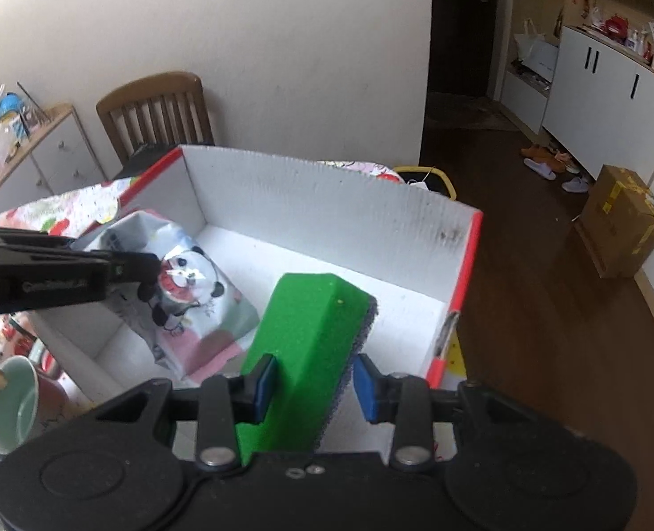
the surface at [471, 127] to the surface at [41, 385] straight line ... 250.3 centimetres
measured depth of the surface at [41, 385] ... 16.6 centimetres
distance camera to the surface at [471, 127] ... 205.1 centimetres
